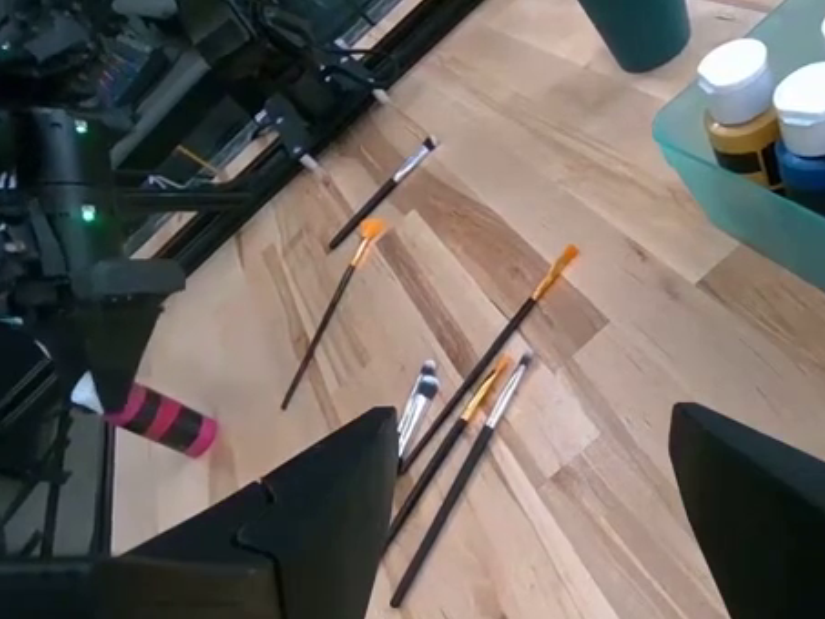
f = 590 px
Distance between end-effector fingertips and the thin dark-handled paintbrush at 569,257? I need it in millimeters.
approx. 267mm
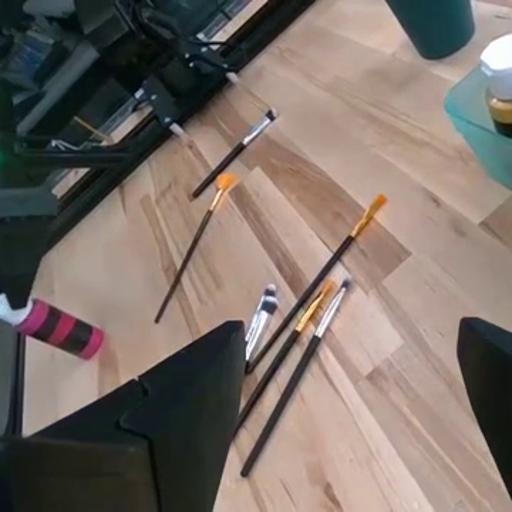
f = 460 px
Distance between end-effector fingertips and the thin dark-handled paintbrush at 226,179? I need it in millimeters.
approx. 429mm
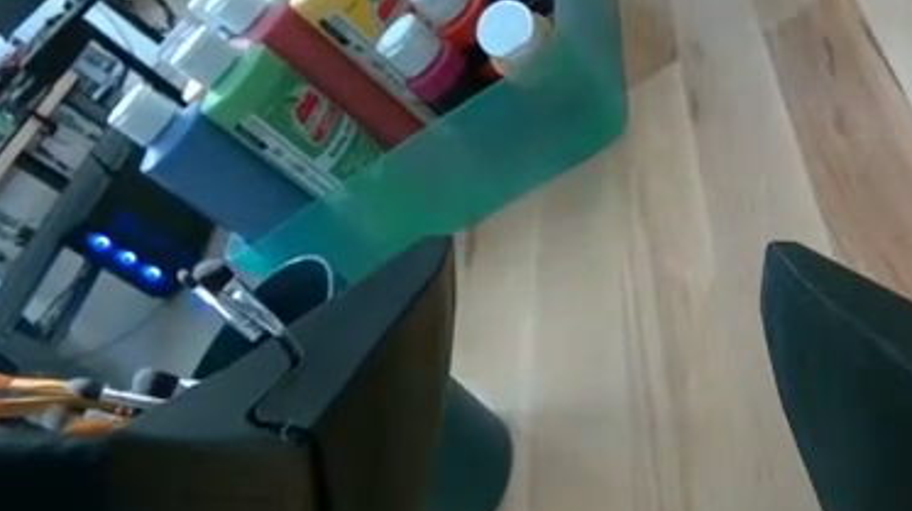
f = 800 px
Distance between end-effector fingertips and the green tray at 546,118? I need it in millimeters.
approx. 278mm
